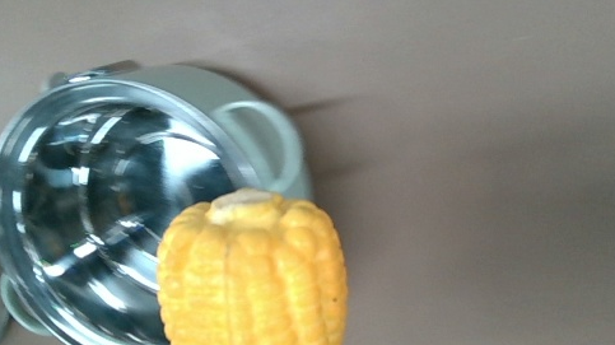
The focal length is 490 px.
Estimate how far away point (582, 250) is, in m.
0.427
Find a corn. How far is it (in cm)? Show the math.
Position in the image: (251, 275)
Edges: (168, 338), (341, 338)
Span in pixels = 341 - 168 = 173 px
Physical span: about 4.2 cm
Distance from the camera = focal length * physical span / span in pixels = 490 * 4.2 / 173 = 11.9 cm
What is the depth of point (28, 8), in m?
0.487
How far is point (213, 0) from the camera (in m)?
0.443
